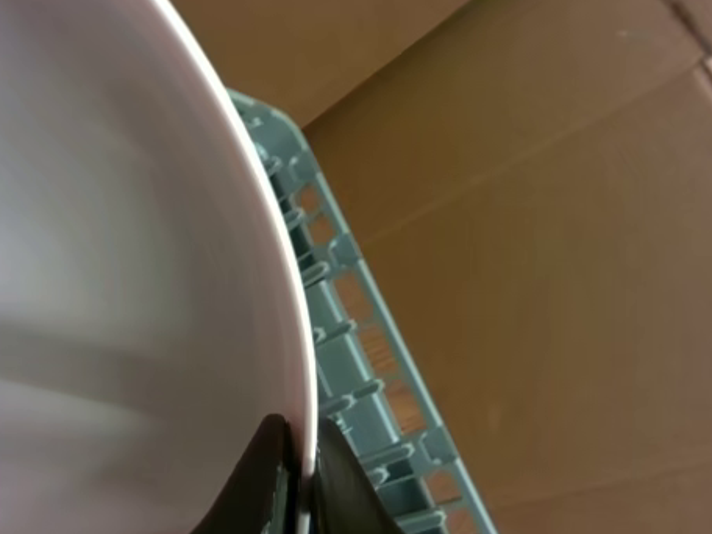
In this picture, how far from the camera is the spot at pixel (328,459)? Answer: roughly 74 mm
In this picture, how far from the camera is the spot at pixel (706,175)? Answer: roughly 536 mm
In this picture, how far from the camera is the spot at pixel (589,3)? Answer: roughly 555 mm
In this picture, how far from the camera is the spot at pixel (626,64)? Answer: roughly 549 mm
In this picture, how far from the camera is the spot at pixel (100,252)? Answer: roughly 126 mm
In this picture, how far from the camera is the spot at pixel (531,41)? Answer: roughly 578 mm
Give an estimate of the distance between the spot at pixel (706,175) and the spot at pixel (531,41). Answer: roughly 223 mm
